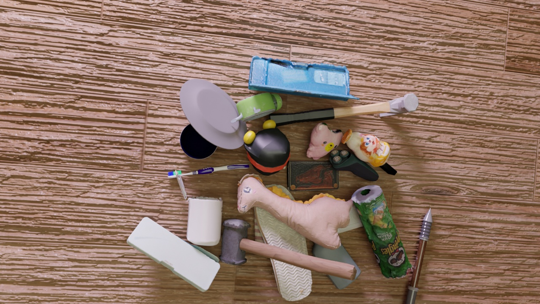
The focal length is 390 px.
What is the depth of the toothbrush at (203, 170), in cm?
89.0
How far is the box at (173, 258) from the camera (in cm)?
84.8
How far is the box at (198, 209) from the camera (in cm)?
85.0
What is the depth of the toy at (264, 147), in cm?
86.6
